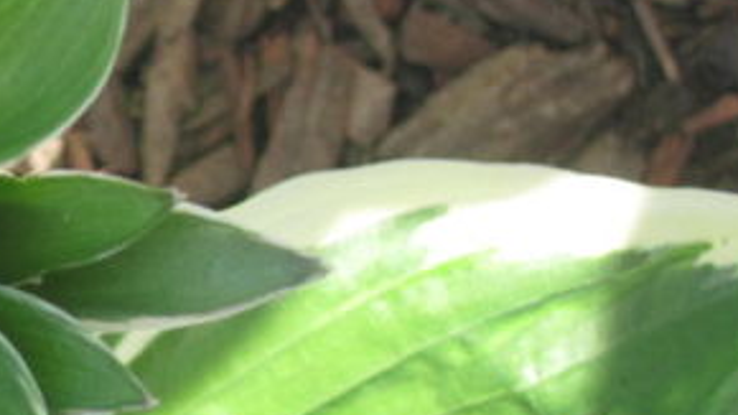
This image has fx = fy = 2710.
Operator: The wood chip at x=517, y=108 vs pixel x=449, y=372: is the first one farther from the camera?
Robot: Yes.
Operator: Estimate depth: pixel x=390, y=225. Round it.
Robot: It's about 47 centimetres away.
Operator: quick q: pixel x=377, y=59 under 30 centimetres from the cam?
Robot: No.
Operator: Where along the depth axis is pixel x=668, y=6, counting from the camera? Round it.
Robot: Roughly 67 centimetres from the viewpoint.
